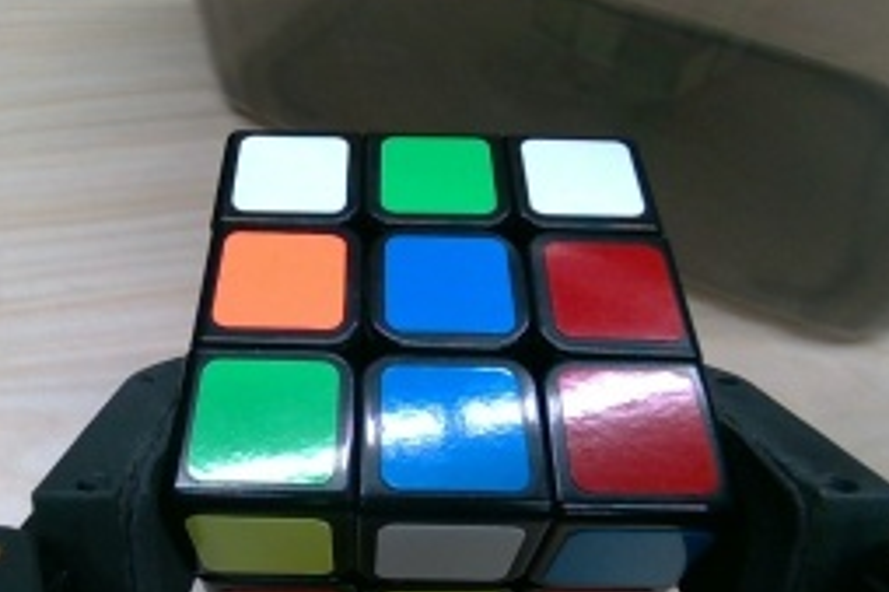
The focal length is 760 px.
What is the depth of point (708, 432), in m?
0.07
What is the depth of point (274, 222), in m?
0.09
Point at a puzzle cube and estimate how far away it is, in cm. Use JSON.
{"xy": [446, 492], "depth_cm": 7.0}
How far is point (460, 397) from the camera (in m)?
0.07
